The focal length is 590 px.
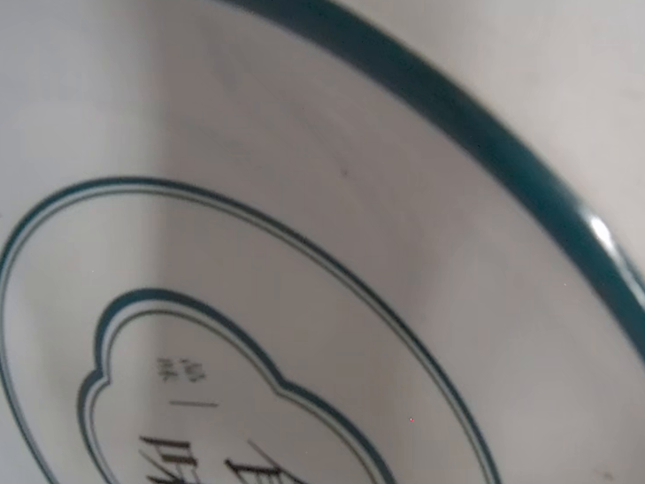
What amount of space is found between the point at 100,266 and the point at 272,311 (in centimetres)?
3.7

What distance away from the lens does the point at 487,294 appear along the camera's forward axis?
7.9cm

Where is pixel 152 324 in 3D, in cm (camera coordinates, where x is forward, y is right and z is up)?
(11.8, -3.1, -1.5)

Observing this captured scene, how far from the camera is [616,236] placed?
69mm

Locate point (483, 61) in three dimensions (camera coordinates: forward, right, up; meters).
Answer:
(0.070, 0.020, 0.020)

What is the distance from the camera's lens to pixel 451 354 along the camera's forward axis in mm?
85

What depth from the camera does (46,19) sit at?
3.94 inches

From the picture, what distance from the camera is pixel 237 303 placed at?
103 mm

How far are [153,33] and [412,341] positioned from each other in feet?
0.180

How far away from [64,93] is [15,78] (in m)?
0.011

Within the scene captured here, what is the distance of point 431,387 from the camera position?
0.089 m

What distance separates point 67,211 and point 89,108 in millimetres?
22

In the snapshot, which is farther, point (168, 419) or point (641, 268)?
point (168, 419)

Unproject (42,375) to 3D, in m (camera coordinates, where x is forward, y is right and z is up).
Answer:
(0.146, -0.062, -0.029)

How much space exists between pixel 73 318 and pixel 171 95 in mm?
58

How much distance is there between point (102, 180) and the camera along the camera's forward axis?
107mm

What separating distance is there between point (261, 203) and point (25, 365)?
0.284ft

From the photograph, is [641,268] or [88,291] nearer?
[641,268]

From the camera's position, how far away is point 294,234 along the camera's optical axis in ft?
0.298

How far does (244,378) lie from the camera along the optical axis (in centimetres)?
11.0

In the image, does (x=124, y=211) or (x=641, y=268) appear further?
(x=124, y=211)
